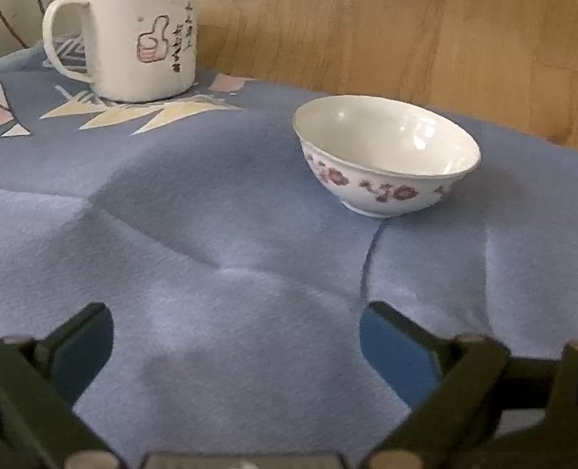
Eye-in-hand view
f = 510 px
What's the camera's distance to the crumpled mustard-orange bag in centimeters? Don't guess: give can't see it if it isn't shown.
can't see it

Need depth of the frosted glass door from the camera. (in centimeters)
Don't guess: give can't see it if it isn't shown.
can't see it

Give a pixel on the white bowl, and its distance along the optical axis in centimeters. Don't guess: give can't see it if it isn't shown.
(387, 154), 28.0 centimetres

